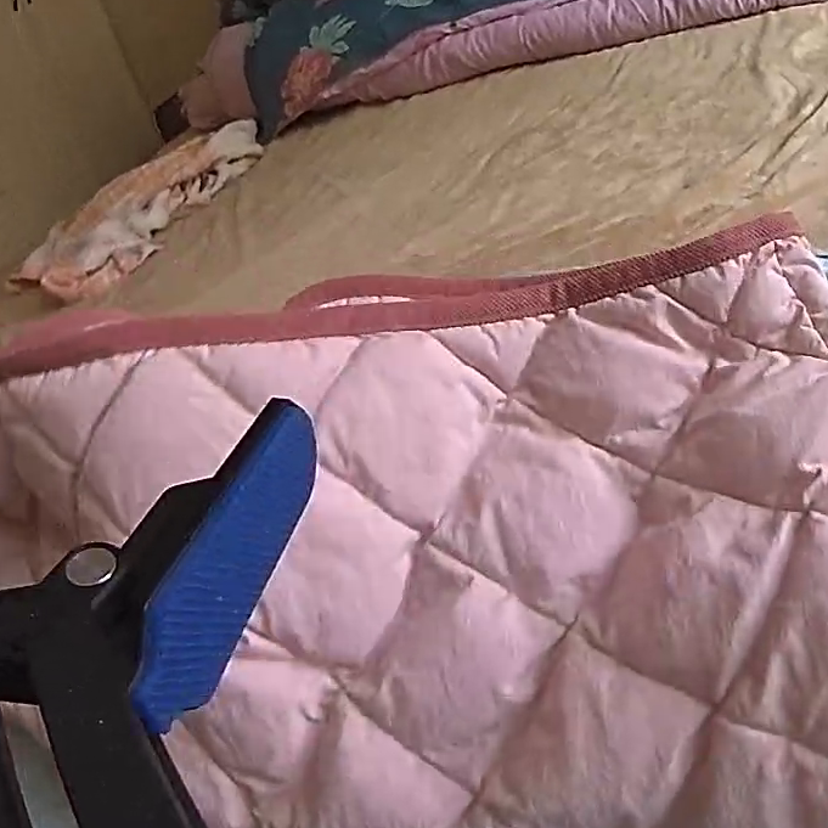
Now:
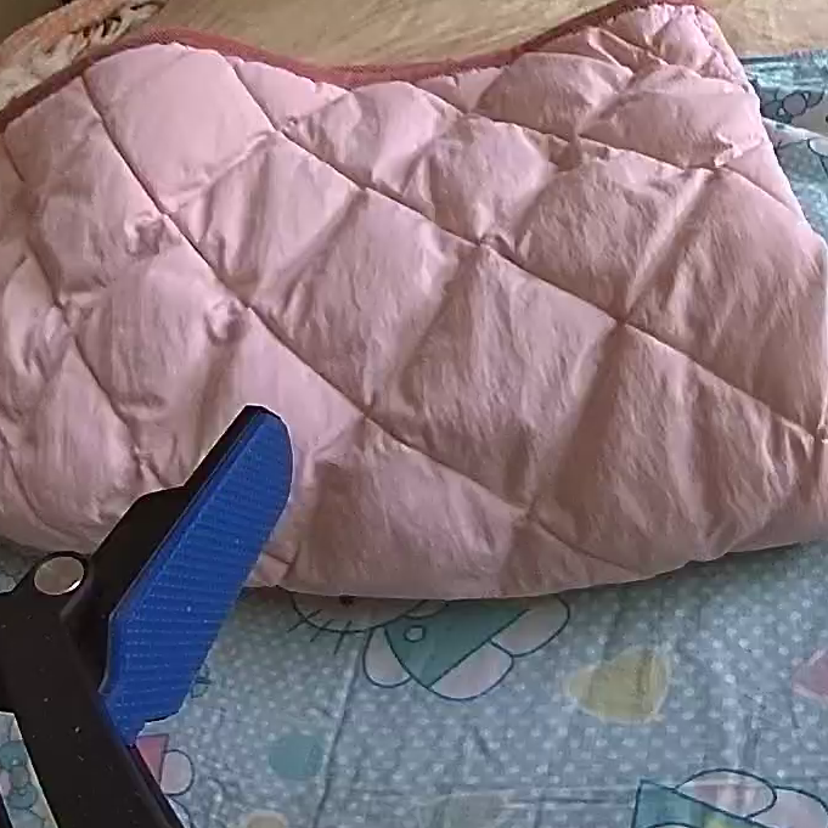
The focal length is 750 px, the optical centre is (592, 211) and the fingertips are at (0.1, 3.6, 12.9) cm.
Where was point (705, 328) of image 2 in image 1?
[801, 715]
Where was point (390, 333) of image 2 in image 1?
[489, 731]
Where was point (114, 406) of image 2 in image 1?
[228, 773]
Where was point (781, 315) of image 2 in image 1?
out of view
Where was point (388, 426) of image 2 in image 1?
[494, 813]
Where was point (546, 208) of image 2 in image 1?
[628, 592]
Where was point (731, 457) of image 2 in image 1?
out of view
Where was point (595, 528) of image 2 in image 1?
out of view
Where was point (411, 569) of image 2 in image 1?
out of view
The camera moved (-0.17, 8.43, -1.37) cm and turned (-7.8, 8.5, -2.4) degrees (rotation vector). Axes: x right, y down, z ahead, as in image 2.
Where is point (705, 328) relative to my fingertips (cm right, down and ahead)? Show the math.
Match in image 1: (801, 715)
Lens distortion: too large to triangulate
Depth ≈ 24.1 cm
Right of the camera = (x - centre x) · depth / focal length = (705 - 592) · 24.1 / 750 = 3.6 cm
Down from the camera = (y - centre y) · depth / focal length = (328 - 211) · 24.1 / 750 = 3.8 cm
Offset = (right, down, depth) - fingertips = (3.6, 3.8, 24.1) - (0.1, 3.6, 12.9) = (3.5, 0.2, 11.2) cm
Between the fingers? no
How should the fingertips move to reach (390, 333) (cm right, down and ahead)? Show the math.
Match in image 1: (489, 731)
Lens distortion: too large to triangulate
Depth ≈ 26.2 cm
Right of the camera ≈ -7.3 cm
Down from the camera ≈ 4.4 cm
Offset = (right, down, depth) - fingertips = (-7.3, 4.4, 26.2) - (0.1, 3.6, 12.9) = (-7.4, 0.8, 13.3) cm
Between the fingers? no
